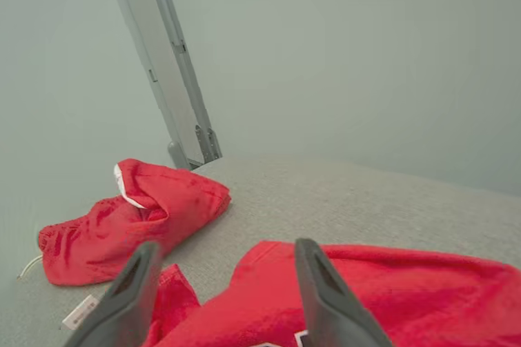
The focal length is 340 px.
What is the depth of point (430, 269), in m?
0.21
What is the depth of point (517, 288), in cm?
18.2
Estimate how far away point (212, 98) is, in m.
1.03
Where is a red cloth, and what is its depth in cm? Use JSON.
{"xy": [112, 236], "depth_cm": 34.5}
